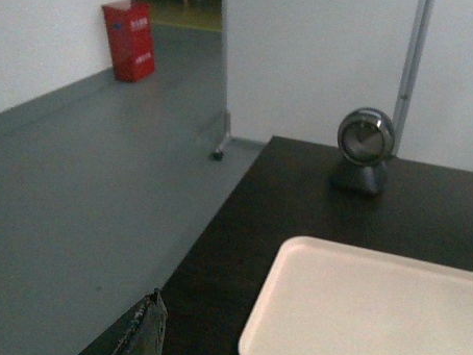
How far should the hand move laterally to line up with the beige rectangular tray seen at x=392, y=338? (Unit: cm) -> Right by 9.6 centimeters
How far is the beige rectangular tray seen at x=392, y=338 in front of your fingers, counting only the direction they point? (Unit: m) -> 0.248 meters
